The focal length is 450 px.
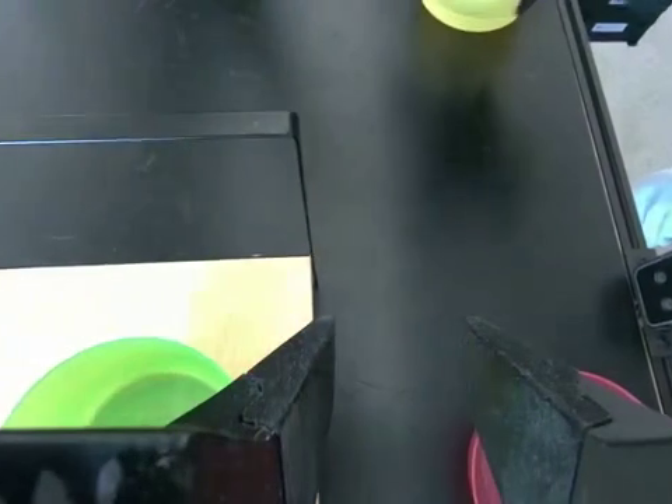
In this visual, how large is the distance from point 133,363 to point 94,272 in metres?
0.075

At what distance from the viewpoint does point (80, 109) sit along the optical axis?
1.205ft

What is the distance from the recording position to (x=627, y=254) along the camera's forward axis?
326 millimetres

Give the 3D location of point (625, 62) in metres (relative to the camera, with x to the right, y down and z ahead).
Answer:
(0.906, -0.595, 1.369)

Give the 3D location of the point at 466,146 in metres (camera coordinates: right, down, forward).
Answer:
(0.105, -0.085, 0.358)

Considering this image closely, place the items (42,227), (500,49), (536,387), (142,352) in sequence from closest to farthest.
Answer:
(536,387), (142,352), (42,227), (500,49)

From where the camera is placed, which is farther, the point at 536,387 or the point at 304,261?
the point at 304,261

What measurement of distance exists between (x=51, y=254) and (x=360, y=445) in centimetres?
25.3

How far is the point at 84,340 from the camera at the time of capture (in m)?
0.266

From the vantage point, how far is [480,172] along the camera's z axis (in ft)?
1.150

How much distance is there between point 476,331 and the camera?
9.7 centimetres

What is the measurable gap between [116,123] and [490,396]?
14.5cm

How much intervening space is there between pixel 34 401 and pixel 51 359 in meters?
0.061

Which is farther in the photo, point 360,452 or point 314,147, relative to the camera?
point 314,147

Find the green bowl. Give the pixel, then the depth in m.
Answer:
(116, 385), 0.243 m

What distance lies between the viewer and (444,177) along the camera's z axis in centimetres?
34.9

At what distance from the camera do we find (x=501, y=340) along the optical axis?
0.088 m

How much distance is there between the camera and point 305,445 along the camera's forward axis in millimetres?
72
